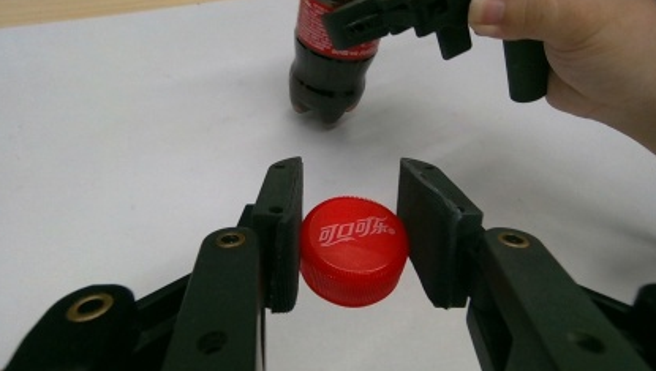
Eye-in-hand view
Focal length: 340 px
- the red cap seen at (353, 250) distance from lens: 91 millimetres
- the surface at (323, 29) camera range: 221 millimetres
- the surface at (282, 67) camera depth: 341 millimetres
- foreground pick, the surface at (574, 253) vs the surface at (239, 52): the surface at (574, 253)
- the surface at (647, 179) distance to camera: 369 millimetres
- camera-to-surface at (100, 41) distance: 304 millimetres
